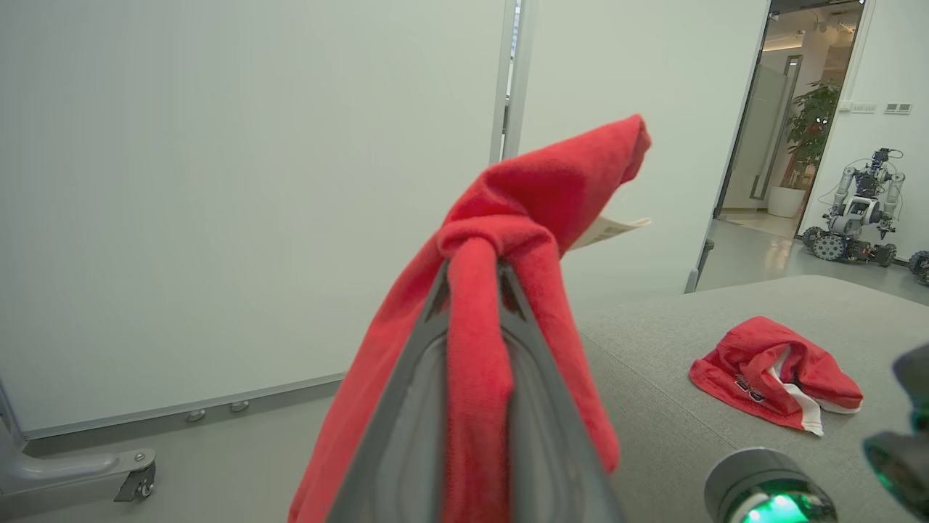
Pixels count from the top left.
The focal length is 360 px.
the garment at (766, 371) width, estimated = 11.7 cm.
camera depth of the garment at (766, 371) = 44.7 cm.
